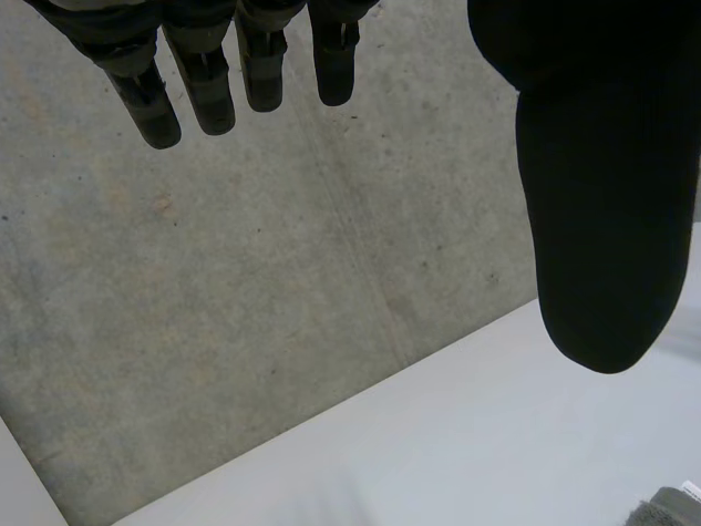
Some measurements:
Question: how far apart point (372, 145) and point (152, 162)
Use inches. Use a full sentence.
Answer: Point (372, 145) and point (152, 162) are 13.4 inches apart.

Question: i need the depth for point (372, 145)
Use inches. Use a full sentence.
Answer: The camera sees point (372, 145) at a depth of 28.2 inches.

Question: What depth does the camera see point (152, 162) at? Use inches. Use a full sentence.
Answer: Point (152, 162) appears at a camera distance of 24.9 inches.

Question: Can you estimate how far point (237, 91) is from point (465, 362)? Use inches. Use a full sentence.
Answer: The real-world distance between point (465, 362) and point (237, 91) is approximately 21.5 inches.

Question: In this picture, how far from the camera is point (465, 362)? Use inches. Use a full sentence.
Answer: Measured from the camera, point (465, 362) is 27.1 inches away.

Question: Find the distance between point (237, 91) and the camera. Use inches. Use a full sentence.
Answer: The depth of point (237, 91) is 25.8 inches.

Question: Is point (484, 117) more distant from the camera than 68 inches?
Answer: No

